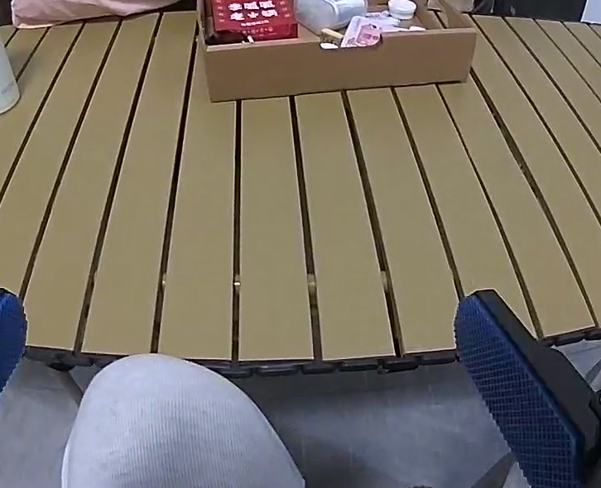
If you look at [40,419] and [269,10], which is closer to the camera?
[269,10]

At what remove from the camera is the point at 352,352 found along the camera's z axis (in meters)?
0.362

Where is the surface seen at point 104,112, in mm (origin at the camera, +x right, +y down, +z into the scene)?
(-214, -140, 516)

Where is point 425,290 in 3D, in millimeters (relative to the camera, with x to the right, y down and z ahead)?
(98, 39, 396)

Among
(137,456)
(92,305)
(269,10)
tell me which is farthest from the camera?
(269,10)

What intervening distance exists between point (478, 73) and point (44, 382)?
876mm

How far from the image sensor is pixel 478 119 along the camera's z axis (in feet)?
1.744

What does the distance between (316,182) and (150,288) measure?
177 millimetres

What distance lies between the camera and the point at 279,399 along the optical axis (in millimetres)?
830

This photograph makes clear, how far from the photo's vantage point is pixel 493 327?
98mm

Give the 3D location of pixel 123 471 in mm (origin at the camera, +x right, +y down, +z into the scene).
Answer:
(-84, 119, 230)

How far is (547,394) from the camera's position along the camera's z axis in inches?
3.06

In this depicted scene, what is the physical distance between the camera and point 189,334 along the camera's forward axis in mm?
365

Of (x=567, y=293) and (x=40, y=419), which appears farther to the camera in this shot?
(x=40, y=419)

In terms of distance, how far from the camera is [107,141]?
1.596ft

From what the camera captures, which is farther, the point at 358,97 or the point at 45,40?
the point at 45,40

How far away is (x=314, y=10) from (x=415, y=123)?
21.5 centimetres

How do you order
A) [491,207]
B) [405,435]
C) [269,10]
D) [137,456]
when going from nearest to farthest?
[137,456], [491,207], [269,10], [405,435]

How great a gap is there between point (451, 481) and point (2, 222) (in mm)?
738

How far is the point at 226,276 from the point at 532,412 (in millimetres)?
332

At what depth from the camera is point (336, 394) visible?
0.840 m

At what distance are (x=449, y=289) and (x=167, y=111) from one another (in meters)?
0.339

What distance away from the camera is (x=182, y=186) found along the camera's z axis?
453 millimetres
